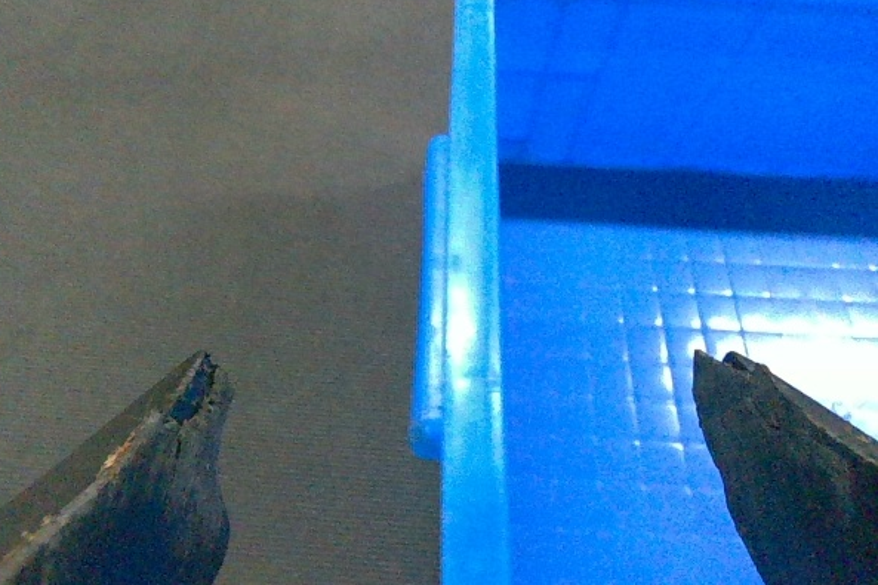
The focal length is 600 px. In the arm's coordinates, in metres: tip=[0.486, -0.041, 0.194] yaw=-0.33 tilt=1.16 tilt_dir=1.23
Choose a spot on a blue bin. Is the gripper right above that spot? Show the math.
Blue bin: pixel (652, 174)
Where the gripper would land: (453, 466)
Gap right in the image ≈ 0.148 m
Gap up in the image ≈ 0.220 m
Image right, in the arm's axes = (cos(yaw), sin(yaw)) = (cos(-0.33), sin(-0.33)) = (0.946, -0.324)
Image up, in the arm's axes = (-sin(yaw), cos(yaw)) = (0.324, 0.946)
Move = gap right × image right + gap up × image up = 0.148 × (0.946, -0.324) + 0.220 × (0.324, 0.946) = (0.211, 0.160) m
Target = tip + move = (0.486, -0.041) + (0.211, 0.160) = (0.697, 0.119) m
Distance to move = √(0.211² + 0.160²) = 0.265 m
Lined up (within 0.02 m)? 0.265 ≥ 0.02, so no
